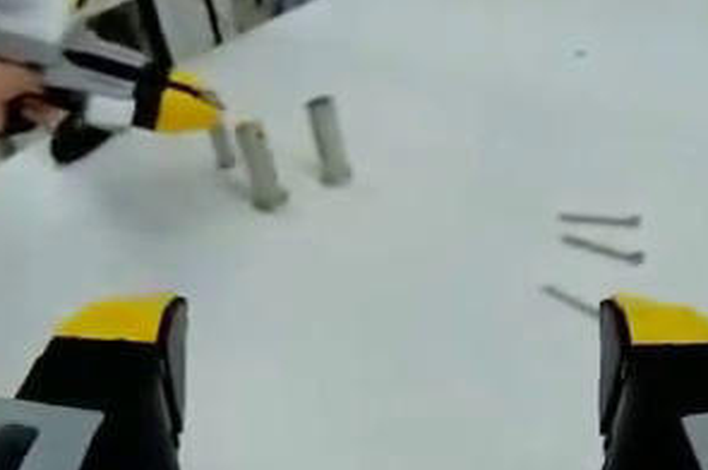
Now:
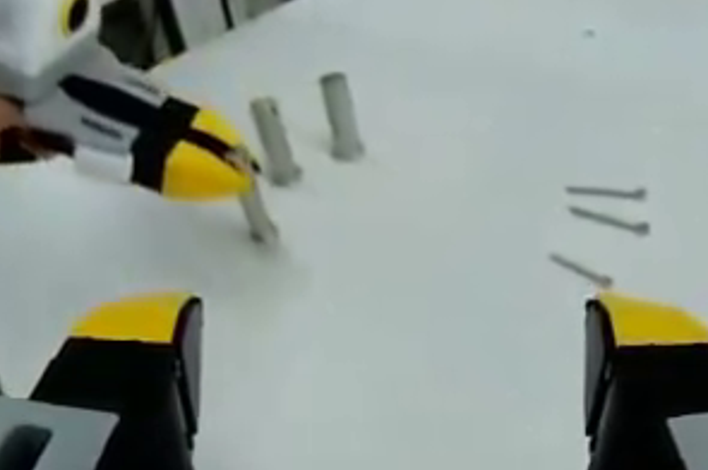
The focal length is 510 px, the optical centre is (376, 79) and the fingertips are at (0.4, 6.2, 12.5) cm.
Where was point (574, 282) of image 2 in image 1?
[567, 313]
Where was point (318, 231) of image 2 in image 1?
[304, 253]
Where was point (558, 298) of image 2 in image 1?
[551, 325]
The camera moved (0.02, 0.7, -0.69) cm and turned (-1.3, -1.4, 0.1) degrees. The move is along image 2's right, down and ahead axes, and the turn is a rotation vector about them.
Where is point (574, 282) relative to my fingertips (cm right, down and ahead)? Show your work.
In image 1: (567, 313)
Lens distortion: too large to triangulate
Depth ≈ 23.6 cm
Right of the camera ≈ 10.3 cm
Down from the camera ≈ 10.6 cm
From the fingertips = (right, down, depth) - fingertips = (10.3, 10.6, 23.6) - (0.4, 6.2, 12.5) = (9.9, 4.4, 11.1) cm
Would the fingertips close on that exact spot? no
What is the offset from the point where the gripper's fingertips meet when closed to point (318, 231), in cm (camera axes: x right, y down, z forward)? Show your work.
In image 1: (304, 253)
Lens distortion: too large to triangulate
Depth ≈ 31.1 cm
Right of the camera ≈ -3.7 cm
Down from the camera ≈ 9.6 cm
From the fingertips = (right, down, depth) - fingertips = (-3.7, 9.6, 31.1) - (0.4, 6.2, 12.5) = (-4.1, 3.4, 18.6) cm
Would the fingertips close on that exact spot? no
